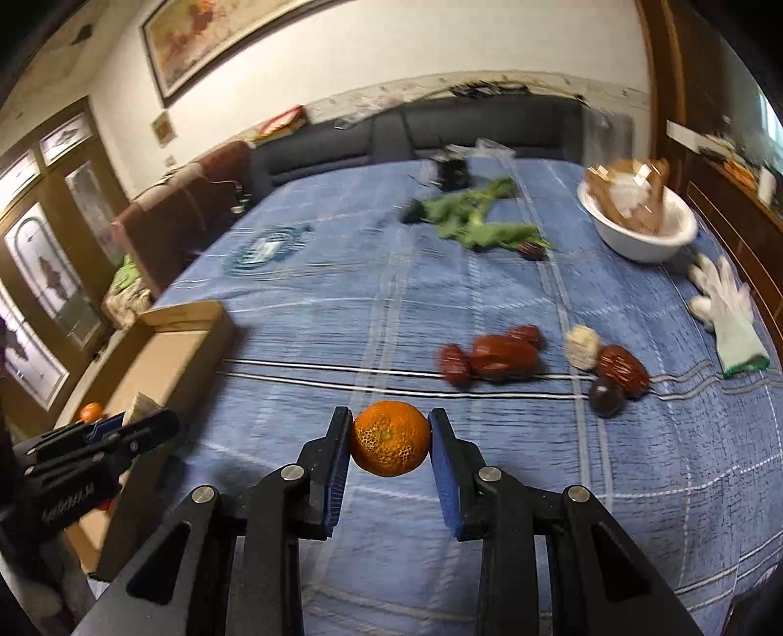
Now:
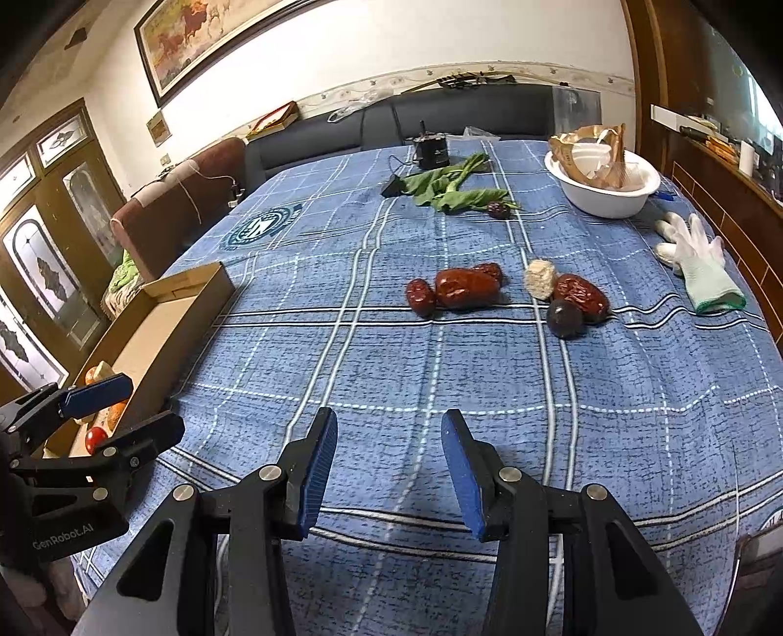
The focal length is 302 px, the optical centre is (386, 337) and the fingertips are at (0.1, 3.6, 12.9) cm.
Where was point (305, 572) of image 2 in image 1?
out of view
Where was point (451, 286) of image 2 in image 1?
[490, 358]
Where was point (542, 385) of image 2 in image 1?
[579, 473]
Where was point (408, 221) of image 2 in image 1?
[433, 261]
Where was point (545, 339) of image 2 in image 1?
[584, 418]
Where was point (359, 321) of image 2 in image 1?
[383, 388]
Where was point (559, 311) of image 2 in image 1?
[602, 391]
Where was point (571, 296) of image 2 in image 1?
[614, 373]
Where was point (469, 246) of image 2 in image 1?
[503, 298]
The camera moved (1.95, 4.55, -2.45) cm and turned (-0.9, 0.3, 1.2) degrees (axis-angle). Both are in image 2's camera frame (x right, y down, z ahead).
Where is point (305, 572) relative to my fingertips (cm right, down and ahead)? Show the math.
Match in image 1: out of view, so can't triangulate
Depth ~ 11.7 cm
Right of the camera ~ -4.2 cm
Down from the camera ~ 12.3 cm
Offset = (right, down, depth) - fingertips = (-4.2, 12.3, 11.7) - (0.1, 3.6, 12.9) = (-4.3, 8.7, -1.2) cm
Between the fingers? no
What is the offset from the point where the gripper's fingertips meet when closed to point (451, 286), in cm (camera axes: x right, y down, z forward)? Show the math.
Match in image 1: (490, 358)
Lens distortion: small
Without the rotation = (490, 358) rotated by (0.9, -0.3, -1.2) degrees = (489, 351)
Parallax in y = 351 - 286 = 65 px
Pixels from centre = 351 - 337 = 14 px
Depth = (focal length * move down - pixels from centre * move ahead) / parallax = (302 * 4.55 - 14 * (-2.45)) / 65 = (1374.1 - (-34.3)) / 65 = 1408.4 / 65 = 21.7 cm
Right of the camera = (x - centre x) * depth / focal length = (451 - 386) * 21.7 / 302 = 4.7 cm
Down from the camera = (y - centre y) * depth / focal length = (286 - 337) * 21.7 / 302 = -3.7 cm
Offset = (right, down, depth) - fingertips = (4.7, -3.7, 21.7) - (0.1, 3.6, 12.9) = (4.6, -7.3, 8.8) cm
Between the fingers? no
